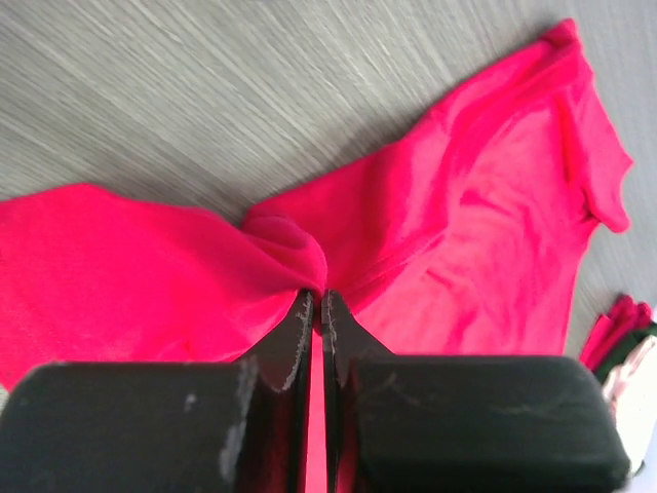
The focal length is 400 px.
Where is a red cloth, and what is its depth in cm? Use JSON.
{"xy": [628, 315], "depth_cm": 57.1}
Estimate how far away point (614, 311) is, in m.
0.583
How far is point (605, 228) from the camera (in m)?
0.490
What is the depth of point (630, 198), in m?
0.512
